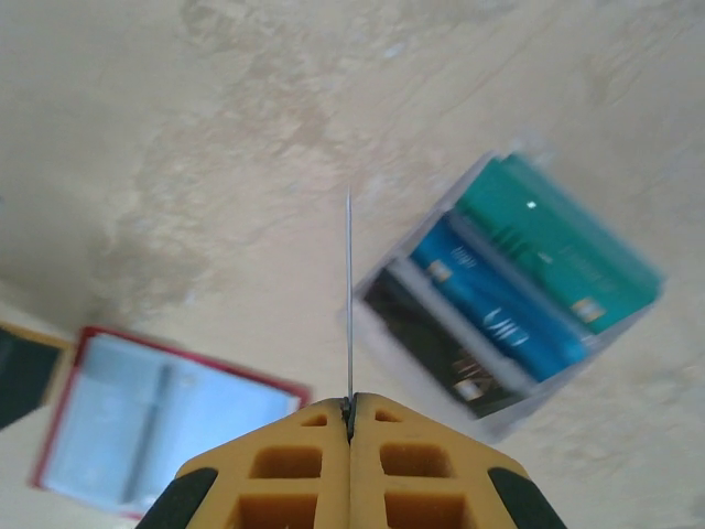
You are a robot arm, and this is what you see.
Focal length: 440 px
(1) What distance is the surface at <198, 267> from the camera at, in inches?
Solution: 11
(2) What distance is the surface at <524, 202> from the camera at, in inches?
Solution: 8
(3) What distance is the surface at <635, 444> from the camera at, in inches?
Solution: 9
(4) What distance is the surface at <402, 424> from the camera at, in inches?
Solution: 3
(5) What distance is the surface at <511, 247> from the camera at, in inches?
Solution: 8
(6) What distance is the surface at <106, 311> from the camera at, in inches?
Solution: 12
